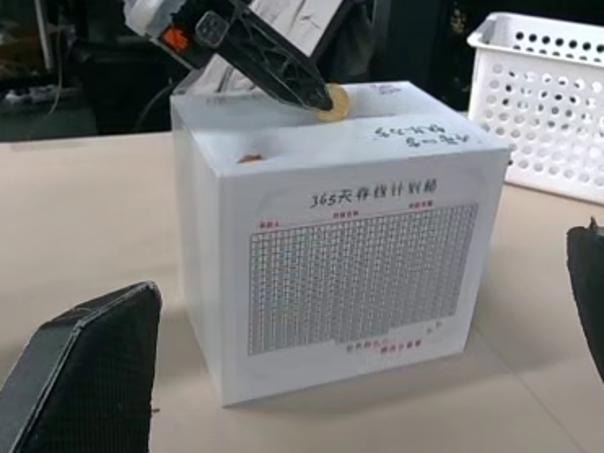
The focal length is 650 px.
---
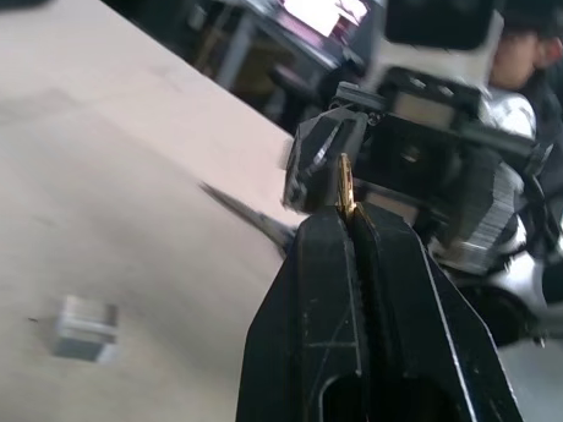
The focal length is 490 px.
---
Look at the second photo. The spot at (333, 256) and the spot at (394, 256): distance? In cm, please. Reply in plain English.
The spot at (333, 256) and the spot at (394, 256) sit about 0.9cm from each other.
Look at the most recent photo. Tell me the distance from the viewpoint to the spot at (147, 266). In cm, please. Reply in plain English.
The distance between the lens and the spot at (147, 266) is 35.4cm.
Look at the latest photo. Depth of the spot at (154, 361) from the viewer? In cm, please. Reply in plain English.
The depth of the spot at (154, 361) is 29.5cm.
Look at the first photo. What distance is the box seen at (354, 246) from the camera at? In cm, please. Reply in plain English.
Relative to the camera, the box seen at (354, 246) sits at a depth of 34.7cm.
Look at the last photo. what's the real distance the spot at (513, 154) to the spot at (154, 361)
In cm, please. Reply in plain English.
The spot at (513, 154) and the spot at (154, 361) are 23.0cm apart.
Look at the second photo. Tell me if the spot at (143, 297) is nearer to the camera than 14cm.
No
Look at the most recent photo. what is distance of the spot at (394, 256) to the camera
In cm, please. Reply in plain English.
Seen from the camera, the spot at (394, 256) lies at a depth of 7.1cm.
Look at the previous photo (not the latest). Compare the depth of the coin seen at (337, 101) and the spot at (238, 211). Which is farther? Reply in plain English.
Measured from the camera, the farther of the coin seen at (337, 101) and the spot at (238, 211) is the coin seen at (337, 101).
